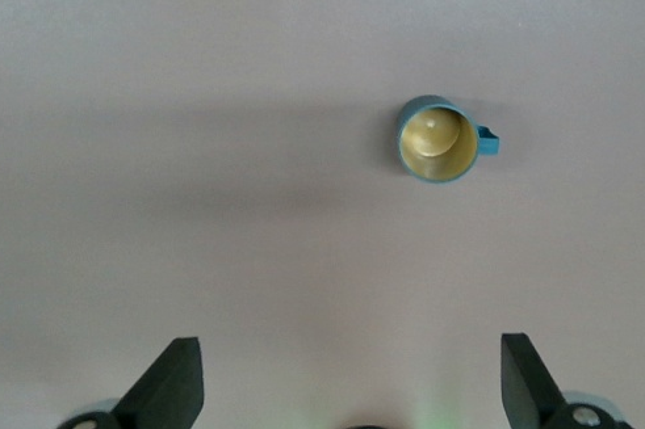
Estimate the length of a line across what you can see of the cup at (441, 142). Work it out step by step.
Physical size ≈ 9.3 cm
Edge pixels: (416, 176), (464, 112)
Size in pixels = √((464 − 416)² + (176 − 112)²) = 80 px
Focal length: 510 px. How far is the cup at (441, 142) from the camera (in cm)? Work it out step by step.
Distance from the camera = focal length × physical size ÷ size in pixels = 510 × 9.3 ÷ 80 = 59.3 cm
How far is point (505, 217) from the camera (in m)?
0.632
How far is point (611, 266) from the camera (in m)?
0.647
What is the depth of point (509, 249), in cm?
64.3
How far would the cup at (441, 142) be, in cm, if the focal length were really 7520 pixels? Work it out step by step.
Distance from the camera = focal length × physical size ÷ size in pixels = 7520 × 9.3 ÷ 80 = 874.2 cm
